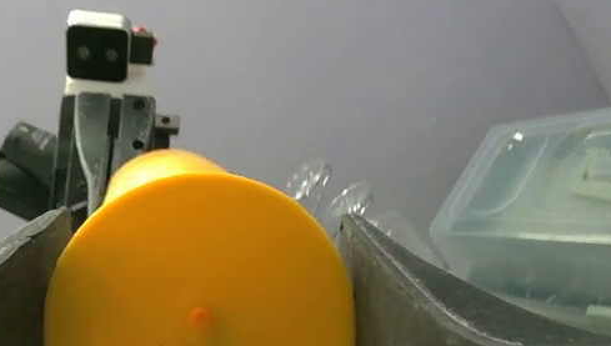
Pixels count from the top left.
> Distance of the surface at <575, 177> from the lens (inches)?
The range from the camera to the surface at <575, 177> is 22.6 in.
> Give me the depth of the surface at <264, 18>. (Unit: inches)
The surface at <264, 18> lies at roughly 29.9 in from the camera.
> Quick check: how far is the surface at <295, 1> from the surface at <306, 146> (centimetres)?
The segment joining the surface at <295, 1> and the surface at <306, 146> has a length of 21.2 cm.
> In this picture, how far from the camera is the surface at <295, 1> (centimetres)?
The estimated depth of the surface at <295, 1> from the camera is 76.5 cm.
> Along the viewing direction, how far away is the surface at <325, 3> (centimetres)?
The surface at <325, 3> has a depth from the camera of 77.6 cm.
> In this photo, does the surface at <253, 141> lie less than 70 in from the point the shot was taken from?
Yes
